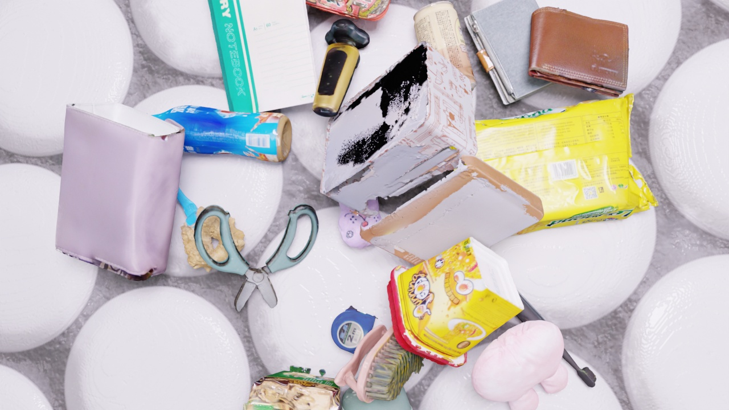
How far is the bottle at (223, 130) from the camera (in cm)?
70.8
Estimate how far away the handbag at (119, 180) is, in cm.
66.5
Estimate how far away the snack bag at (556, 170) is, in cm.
65.9
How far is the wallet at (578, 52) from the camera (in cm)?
64.6
